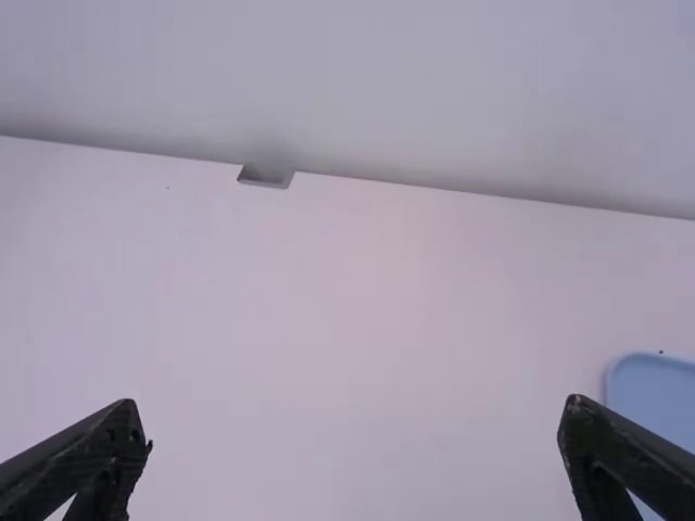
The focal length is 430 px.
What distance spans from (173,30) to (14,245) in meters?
0.290

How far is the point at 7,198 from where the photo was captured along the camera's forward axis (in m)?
0.508

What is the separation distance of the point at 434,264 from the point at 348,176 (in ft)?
0.587

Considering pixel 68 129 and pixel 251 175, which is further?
pixel 68 129

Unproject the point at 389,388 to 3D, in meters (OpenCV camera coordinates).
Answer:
(0.034, 0.102, 0.355)

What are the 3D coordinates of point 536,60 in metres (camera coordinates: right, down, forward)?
(0.168, -0.184, 0.377)

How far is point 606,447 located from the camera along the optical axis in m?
0.077

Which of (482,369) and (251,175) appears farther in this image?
(251,175)

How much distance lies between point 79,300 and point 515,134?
18.56 inches

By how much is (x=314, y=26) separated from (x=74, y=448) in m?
0.414

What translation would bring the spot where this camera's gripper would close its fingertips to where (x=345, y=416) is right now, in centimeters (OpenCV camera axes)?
(-0.3, 8.7, 24.8)

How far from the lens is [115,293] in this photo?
42.1cm

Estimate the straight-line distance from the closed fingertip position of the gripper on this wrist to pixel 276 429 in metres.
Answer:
0.270

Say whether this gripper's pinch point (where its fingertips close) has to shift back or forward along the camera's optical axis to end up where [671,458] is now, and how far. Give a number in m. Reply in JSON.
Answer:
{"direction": "back", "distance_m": 0.031}

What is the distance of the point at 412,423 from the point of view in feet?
1.108

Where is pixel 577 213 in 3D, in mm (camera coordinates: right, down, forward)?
(247, -57, 458)

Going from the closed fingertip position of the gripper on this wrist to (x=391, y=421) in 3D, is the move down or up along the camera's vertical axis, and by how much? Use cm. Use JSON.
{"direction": "down", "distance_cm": 9.0}

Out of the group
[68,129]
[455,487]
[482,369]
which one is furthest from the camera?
[68,129]

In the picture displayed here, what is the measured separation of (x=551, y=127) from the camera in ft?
1.393

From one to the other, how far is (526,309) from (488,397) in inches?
3.74

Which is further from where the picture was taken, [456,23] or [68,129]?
[68,129]

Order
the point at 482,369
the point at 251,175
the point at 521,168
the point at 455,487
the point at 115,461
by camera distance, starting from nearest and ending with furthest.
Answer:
the point at 115,461, the point at 455,487, the point at 482,369, the point at 521,168, the point at 251,175

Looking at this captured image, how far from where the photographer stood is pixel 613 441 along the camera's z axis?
75 millimetres

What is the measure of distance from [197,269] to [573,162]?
1.347 feet

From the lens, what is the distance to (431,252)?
0.435m

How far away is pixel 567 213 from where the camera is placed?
0.458 m

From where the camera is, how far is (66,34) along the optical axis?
46.3 centimetres
